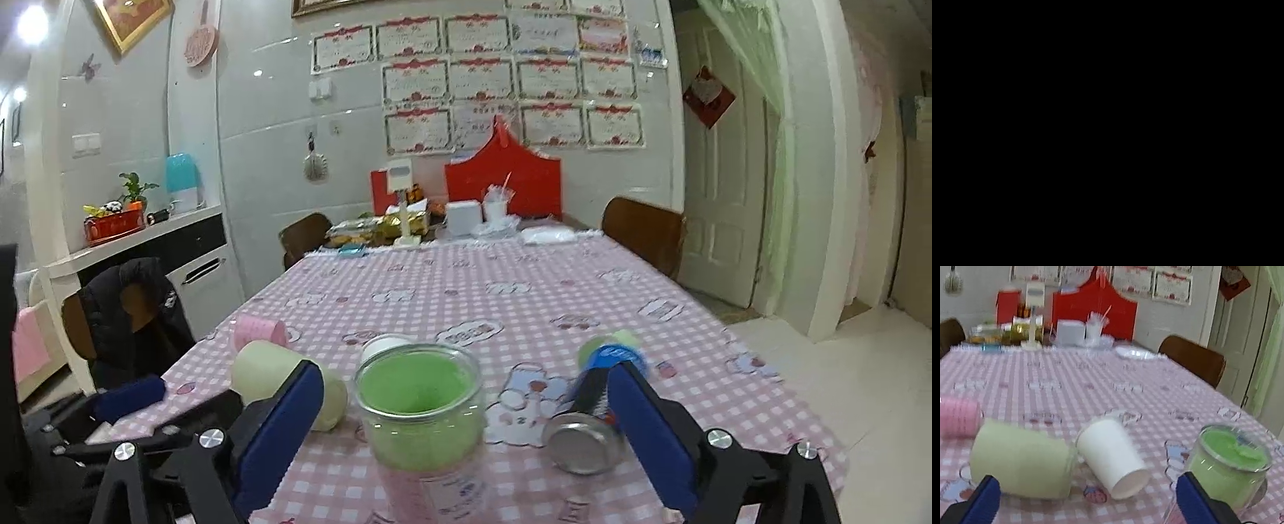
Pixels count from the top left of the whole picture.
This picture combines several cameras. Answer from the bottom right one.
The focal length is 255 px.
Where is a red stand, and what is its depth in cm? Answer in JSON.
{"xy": [1117, 317], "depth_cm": 120.7}
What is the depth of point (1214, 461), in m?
0.162
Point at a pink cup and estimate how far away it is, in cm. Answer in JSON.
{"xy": [957, 418], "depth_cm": 33.7}
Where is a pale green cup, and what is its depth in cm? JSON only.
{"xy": [1021, 465], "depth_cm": 24.5}
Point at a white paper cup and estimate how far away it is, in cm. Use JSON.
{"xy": [1112, 457], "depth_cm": 29.0}
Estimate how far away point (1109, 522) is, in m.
0.261
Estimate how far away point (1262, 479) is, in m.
0.158
